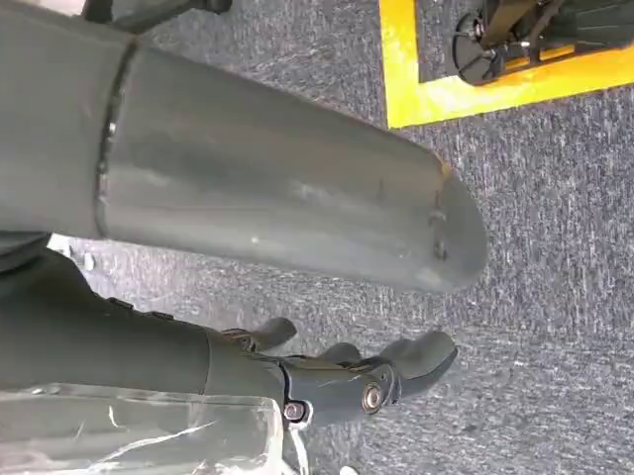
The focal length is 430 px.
**Find the real distance, not the image one, between pixel 200,267 and pixel 407,426. In centimeters, please.**
roughly 63.6 cm

**How far from the camera would you say pixel 407,426 is (centimeters)?**
The depth is 75.2 cm.

**How far does pixel 500,244 lie from the point of view of this shot (centimeters)?**
61.0 cm, roughly.

**From the camera's point of view, which is nearer: pixel 200,267 or pixel 365,73?**
pixel 365,73

